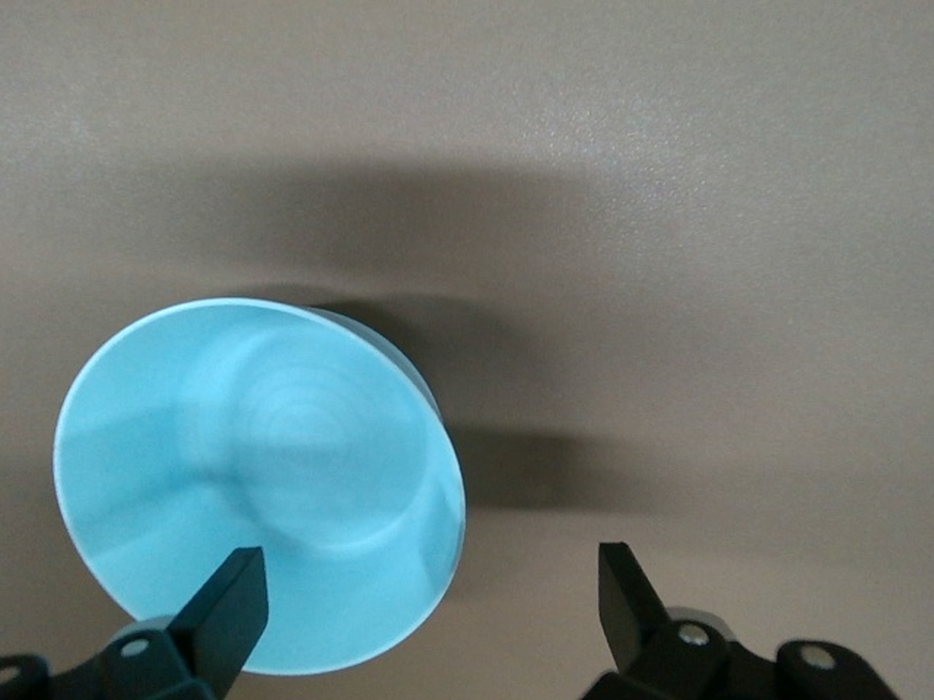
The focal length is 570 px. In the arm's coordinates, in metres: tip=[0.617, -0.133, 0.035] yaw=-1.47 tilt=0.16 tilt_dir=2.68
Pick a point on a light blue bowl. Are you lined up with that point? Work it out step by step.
Light blue bowl: at (228, 423)
Going straight down, the gripper lands at: (437, 539)
Offset right in the image ≈ -0.079 m
Offset up in the image ≈ 0.025 m
Image right, in the arm's axes = (cos(yaw), sin(yaw)) = (cos(-1.47), sin(-1.47)) = (0.101, -0.995)
Image up, in the arm's axes = (-sin(yaw), cos(yaw)) = (0.995, 0.101)
Move = offset right × image right + offset up × image up = -0.079 × (0.101, -0.995) + 0.025 × (0.995, 0.101) = (0.017, 0.081) m
Goal = tip + move = (0.617, -0.133) + (0.017, 0.081) = (0.634, -0.052) m
Length of the move = √(0.017² + 0.081²) = 0.083 m
Lined up (within 0.02 m)? 0.083 ≥ 0.02, so no
